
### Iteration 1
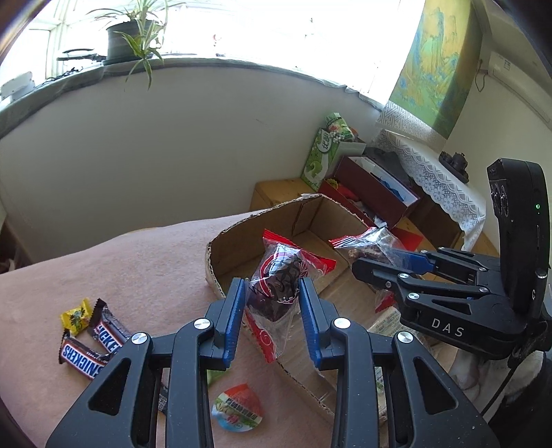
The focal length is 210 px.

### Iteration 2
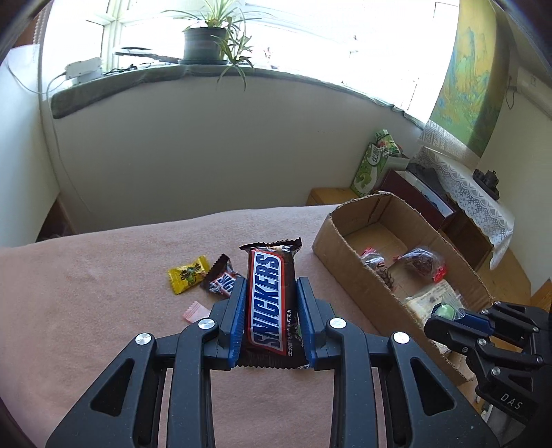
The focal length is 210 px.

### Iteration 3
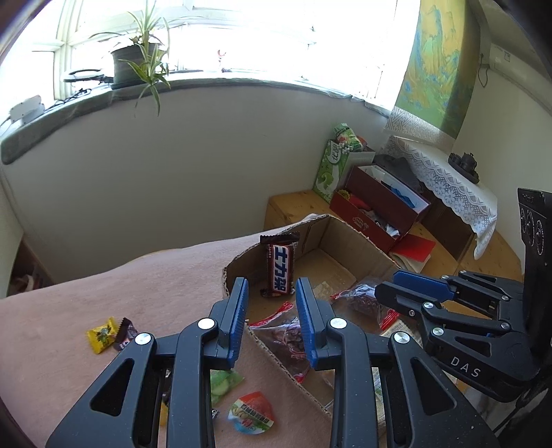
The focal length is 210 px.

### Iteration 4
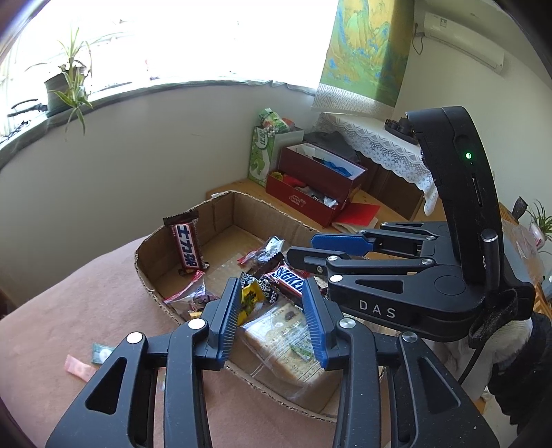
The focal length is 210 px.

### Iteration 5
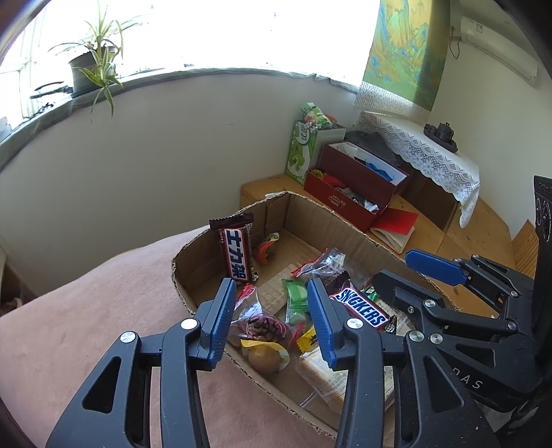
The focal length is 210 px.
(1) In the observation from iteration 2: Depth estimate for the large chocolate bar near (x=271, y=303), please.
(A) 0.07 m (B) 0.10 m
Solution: B
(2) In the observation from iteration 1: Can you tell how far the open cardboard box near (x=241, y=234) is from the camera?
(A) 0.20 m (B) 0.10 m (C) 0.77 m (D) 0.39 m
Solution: A
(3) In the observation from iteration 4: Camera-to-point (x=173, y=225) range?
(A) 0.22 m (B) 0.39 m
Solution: A
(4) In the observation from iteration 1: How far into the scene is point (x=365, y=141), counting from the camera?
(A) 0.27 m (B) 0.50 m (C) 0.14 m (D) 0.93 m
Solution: D
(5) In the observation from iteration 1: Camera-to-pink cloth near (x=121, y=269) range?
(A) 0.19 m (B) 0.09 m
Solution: A
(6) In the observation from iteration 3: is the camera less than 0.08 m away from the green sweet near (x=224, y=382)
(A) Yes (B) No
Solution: B
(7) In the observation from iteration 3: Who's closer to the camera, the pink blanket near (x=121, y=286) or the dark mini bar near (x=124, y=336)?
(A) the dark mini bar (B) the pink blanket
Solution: A
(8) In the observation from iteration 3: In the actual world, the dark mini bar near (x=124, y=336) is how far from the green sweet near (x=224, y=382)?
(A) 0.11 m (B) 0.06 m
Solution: A
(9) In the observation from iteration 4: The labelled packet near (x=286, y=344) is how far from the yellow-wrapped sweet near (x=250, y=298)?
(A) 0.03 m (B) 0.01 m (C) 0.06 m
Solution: C
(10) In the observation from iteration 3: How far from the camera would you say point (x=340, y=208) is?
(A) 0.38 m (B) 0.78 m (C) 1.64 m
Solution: B
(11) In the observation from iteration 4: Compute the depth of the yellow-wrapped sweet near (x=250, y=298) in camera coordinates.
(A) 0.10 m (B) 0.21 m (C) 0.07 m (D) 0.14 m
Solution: B
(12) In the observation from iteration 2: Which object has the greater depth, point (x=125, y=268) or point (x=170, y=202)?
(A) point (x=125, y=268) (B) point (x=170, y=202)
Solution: B
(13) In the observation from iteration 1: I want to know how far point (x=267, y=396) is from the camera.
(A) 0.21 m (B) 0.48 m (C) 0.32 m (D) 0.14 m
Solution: D
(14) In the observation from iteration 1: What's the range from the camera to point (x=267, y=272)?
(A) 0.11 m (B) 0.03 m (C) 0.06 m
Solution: A
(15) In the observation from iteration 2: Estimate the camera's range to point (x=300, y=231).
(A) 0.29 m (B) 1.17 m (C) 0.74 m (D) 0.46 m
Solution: A
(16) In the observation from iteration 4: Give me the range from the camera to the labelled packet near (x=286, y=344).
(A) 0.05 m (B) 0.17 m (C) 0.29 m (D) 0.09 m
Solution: B
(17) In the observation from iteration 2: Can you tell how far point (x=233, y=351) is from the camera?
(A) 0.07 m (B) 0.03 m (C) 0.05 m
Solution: A
